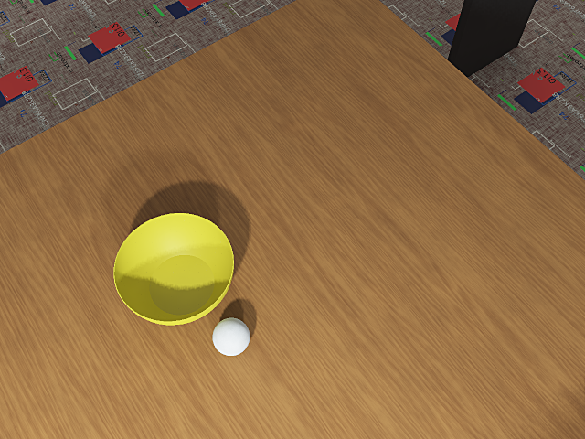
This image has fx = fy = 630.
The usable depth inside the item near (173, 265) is 0.074 m.
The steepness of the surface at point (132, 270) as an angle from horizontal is 59°.
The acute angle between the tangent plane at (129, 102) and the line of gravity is 90°.
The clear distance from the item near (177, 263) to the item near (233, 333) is 0.021 m.
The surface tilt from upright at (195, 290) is 90°.
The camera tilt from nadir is 29°.
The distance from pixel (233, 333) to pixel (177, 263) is 0.182 m.
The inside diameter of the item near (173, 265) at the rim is 0.181 m.
